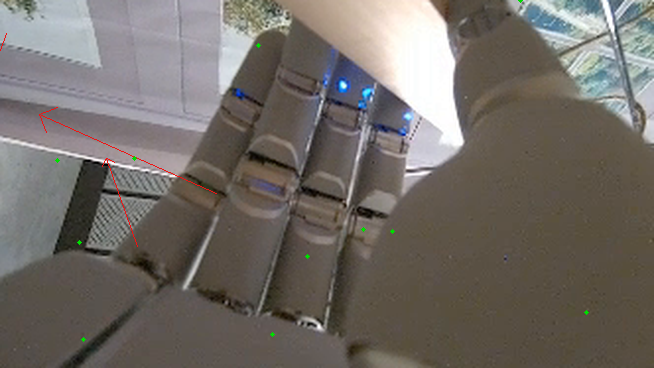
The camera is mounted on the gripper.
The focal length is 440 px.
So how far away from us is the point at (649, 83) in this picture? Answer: 58.9 cm
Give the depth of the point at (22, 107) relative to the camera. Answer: 67.5 cm
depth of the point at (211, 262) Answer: 9.8 cm
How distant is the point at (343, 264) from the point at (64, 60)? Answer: 62.2 cm
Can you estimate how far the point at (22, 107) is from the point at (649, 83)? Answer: 89.2 cm
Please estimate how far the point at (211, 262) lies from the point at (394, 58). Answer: 6.6 cm
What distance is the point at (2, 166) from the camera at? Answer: 101.3 cm
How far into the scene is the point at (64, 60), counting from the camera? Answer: 60.3 cm
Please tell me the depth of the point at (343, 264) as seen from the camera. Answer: 11.5 cm
